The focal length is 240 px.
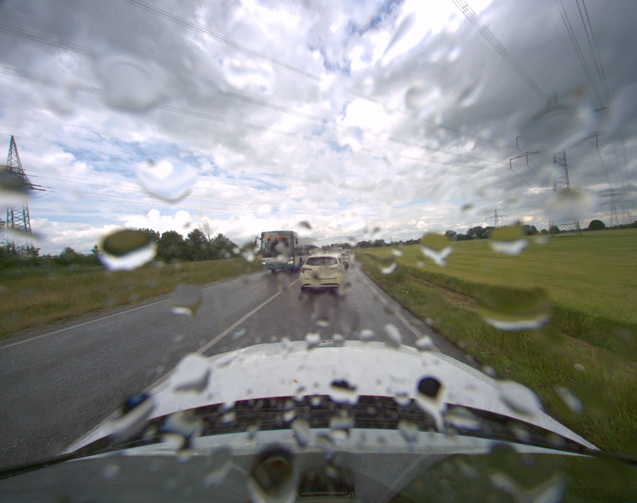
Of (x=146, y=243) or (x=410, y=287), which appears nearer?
(x=410, y=287)

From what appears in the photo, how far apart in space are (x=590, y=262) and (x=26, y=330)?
2914 cm

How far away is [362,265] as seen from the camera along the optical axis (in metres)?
23.9

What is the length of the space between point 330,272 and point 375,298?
1.76m

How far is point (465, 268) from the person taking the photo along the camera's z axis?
18269 mm

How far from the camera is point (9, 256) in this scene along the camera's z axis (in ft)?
136

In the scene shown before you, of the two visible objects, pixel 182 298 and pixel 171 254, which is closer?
pixel 182 298

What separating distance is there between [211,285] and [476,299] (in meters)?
12.1

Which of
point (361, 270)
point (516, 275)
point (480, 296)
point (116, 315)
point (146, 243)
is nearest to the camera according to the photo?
point (116, 315)

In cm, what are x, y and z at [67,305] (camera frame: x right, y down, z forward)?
(-849, 181, 792)

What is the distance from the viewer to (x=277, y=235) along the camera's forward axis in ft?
59.5

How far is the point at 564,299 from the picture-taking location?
7257 millimetres

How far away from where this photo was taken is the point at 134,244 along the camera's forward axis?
7106 centimetres

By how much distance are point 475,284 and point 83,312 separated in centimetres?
1411

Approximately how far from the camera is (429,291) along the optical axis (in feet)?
32.6

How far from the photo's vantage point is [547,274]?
13091mm

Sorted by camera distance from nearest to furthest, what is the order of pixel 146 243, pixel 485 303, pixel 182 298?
pixel 182 298 → pixel 485 303 → pixel 146 243

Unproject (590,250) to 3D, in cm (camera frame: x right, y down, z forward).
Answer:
(3459, 3, 3077)

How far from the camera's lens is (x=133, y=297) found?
861cm

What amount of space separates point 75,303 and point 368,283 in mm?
11152

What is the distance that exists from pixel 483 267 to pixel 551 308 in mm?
13036

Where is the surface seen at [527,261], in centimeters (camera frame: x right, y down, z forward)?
(1856, 99, 2162)

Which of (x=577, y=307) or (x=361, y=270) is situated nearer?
(x=577, y=307)
